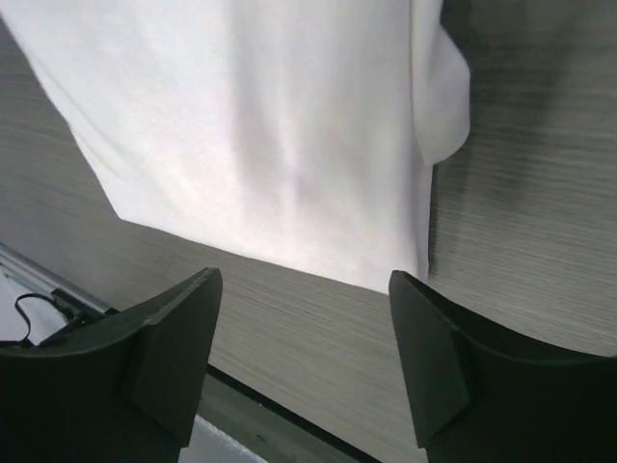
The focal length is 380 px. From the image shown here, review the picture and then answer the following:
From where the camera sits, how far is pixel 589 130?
0.132m

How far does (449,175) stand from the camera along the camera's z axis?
0.166 meters

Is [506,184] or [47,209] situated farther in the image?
[47,209]

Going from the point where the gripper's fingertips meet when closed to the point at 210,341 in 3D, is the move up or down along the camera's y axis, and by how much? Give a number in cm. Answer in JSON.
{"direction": "down", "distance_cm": 2.2}

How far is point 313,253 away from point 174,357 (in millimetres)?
110

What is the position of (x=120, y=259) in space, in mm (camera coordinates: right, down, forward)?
(-199, 30, 394)

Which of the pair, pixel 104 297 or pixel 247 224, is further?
pixel 104 297

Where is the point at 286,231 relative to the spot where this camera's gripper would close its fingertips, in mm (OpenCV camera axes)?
(-9, -18, 50)

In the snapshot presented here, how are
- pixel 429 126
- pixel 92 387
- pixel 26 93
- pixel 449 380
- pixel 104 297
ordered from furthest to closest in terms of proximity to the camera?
pixel 104 297 > pixel 26 93 > pixel 429 126 > pixel 449 380 > pixel 92 387

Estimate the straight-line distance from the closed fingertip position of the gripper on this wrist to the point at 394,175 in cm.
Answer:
5.8

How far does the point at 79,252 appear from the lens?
1.466ft

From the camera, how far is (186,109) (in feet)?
0.618

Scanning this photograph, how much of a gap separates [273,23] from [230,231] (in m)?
0.112

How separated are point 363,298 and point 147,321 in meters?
0.159

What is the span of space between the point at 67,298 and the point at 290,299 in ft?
1.420

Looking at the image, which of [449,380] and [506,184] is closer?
[449,380]

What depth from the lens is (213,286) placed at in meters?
0.140

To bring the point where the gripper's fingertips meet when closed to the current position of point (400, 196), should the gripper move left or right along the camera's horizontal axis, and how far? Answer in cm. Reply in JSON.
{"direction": "right", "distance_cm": 4.2}

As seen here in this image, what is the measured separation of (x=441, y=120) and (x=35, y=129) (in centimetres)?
38.2

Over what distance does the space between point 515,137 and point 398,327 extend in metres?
0.086

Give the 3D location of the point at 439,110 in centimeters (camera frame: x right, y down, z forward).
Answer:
(4.9, -4.6, 14.3)

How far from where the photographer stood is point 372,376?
0.262m

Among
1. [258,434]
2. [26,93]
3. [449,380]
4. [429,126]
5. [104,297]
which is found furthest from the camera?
[104,297]

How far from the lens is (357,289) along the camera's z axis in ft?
0.753

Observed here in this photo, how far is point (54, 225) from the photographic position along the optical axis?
44.6cm

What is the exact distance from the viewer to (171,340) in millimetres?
99

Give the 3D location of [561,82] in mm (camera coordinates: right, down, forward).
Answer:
(87, -51, 129)
